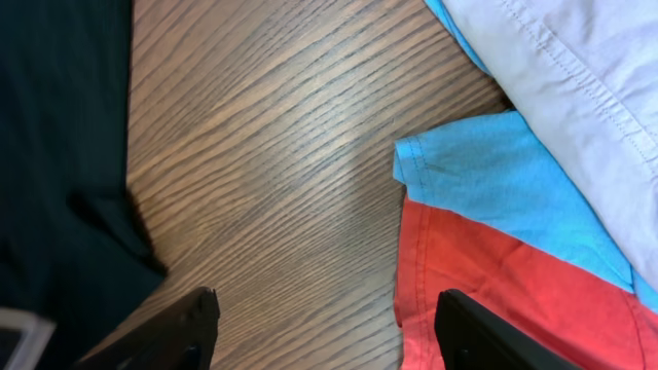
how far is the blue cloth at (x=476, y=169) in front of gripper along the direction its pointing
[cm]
11.3 cm.
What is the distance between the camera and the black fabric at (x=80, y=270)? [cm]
28.7 cm.
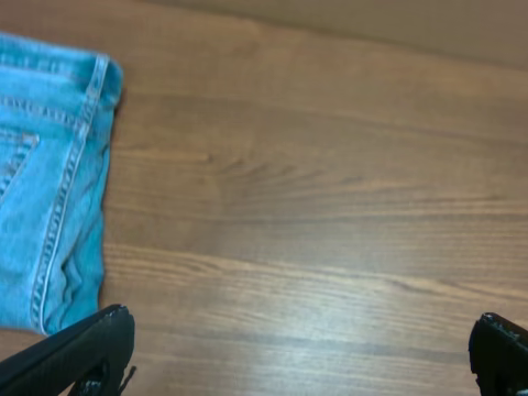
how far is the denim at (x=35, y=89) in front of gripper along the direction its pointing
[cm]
30.6 cm.
